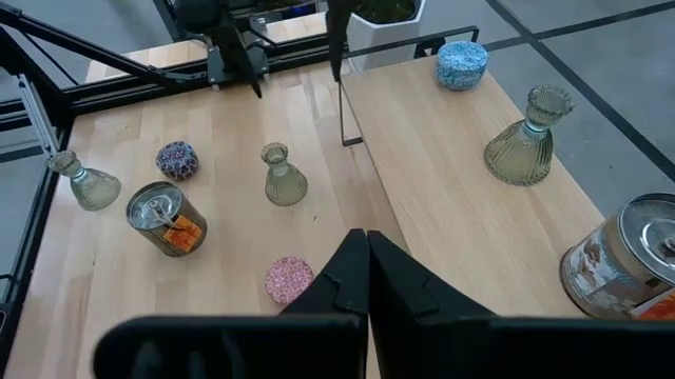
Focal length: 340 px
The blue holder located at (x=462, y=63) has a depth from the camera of 41.7 cm.
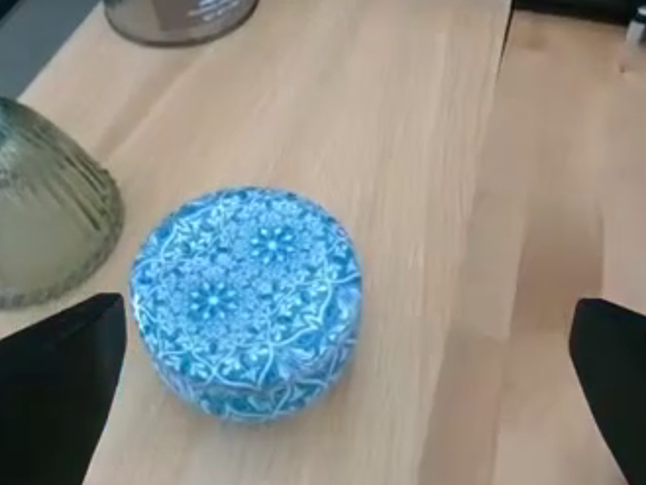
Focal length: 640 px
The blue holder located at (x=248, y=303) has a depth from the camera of 16.3 cm.
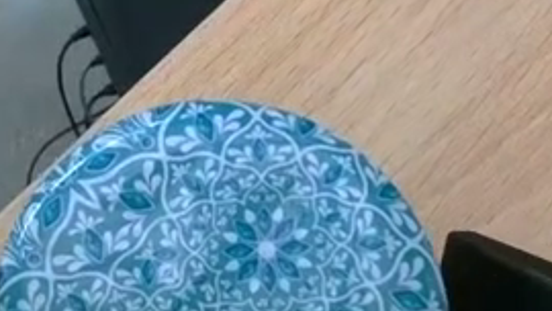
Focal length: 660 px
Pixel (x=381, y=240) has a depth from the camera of 8.9 cm.
